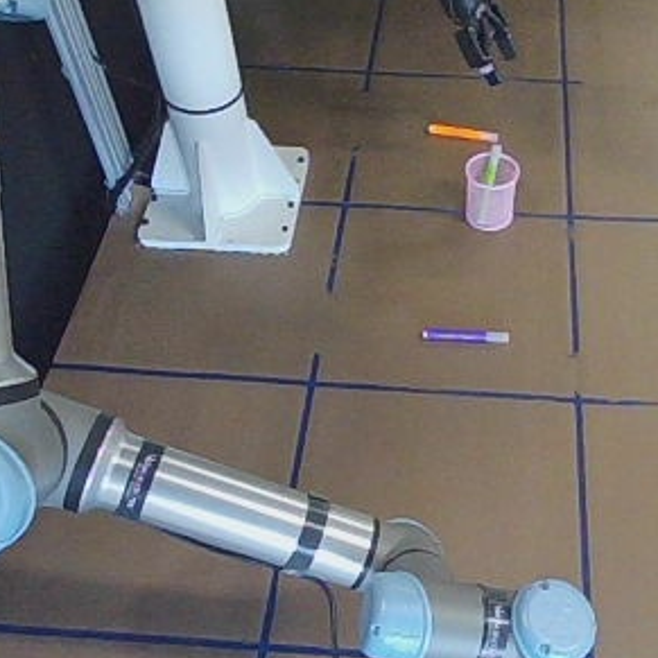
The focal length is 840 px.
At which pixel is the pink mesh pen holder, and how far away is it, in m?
(489, 188), 1.455 m
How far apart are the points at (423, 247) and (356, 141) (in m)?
0.313
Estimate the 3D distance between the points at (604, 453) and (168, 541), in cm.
61.1
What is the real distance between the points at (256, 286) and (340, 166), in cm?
32.8
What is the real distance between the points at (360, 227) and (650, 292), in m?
0.504
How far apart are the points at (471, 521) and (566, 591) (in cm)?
41.0
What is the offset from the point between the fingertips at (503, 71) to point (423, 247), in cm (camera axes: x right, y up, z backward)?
-12.8, -27.1, -7.3
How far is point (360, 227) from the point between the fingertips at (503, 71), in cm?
34.6
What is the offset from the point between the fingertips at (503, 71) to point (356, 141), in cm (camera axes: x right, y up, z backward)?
-25.7, -3.6, -23.6
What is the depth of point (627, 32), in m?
1.806
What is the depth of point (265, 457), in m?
1.184
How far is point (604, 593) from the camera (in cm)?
106.1
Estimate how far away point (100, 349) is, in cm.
129.3
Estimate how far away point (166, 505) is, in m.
0.760
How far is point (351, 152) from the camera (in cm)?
156.6
